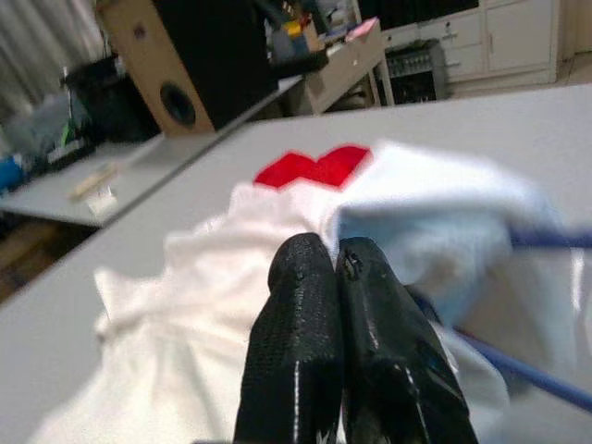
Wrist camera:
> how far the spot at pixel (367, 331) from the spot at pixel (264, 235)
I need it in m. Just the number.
0.271
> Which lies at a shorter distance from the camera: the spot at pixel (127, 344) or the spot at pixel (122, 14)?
spot at pixel (127, 344)
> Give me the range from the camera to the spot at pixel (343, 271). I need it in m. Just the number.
0.077
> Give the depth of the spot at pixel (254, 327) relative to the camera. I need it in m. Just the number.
0.068
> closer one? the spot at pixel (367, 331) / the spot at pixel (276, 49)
spot at pixel (367, 331)
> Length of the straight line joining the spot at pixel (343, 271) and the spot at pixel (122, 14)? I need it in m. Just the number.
0.932
